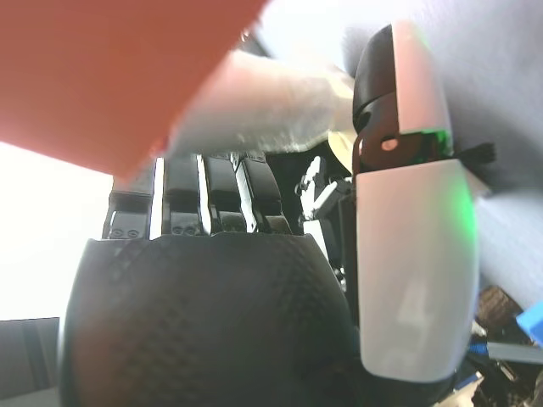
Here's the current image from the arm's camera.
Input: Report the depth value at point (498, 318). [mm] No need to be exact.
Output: 346
